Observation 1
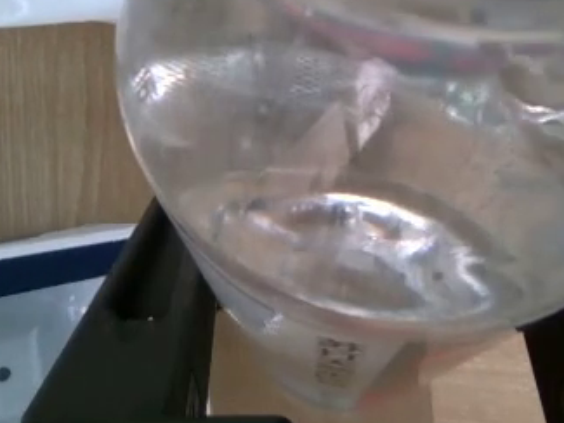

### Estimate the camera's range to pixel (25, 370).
18.4 centimetres

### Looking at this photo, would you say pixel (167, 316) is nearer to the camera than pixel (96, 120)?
yes

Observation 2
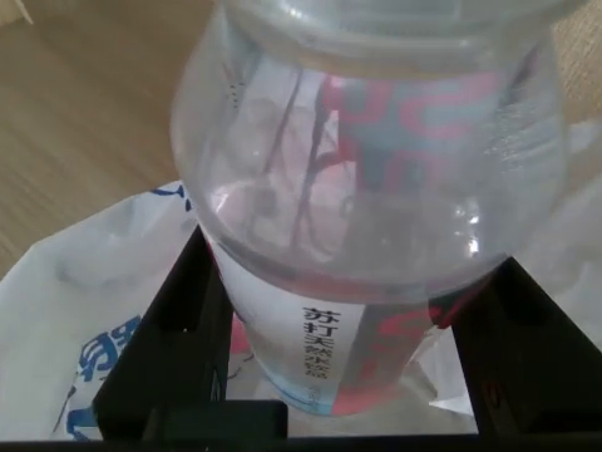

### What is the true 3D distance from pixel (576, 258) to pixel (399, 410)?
17.2 centimetres

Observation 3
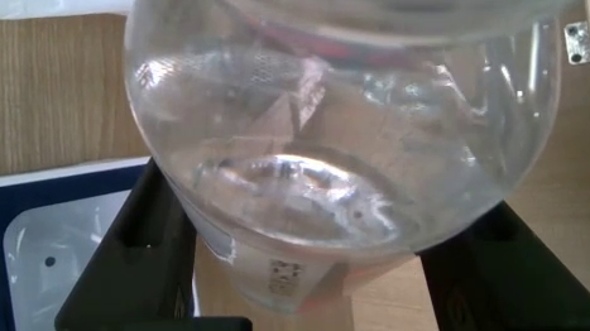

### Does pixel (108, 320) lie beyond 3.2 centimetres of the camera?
yes

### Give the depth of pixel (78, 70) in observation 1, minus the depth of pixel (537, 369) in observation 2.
19.8 centimetres

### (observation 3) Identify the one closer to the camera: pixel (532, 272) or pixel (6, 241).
pixel (532, 272)

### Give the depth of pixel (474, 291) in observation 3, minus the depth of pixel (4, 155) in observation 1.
-16.2 centimetres

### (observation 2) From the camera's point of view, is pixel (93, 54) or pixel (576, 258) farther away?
pixel (93, 54)

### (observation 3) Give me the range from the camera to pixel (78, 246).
18.5 centimetres

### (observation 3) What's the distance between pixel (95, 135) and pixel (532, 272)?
24.9 centimetres

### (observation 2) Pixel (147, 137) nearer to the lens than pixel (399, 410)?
no

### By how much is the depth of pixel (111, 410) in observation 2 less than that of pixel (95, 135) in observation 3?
19.0 centimetres

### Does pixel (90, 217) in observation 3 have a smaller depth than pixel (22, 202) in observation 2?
yes

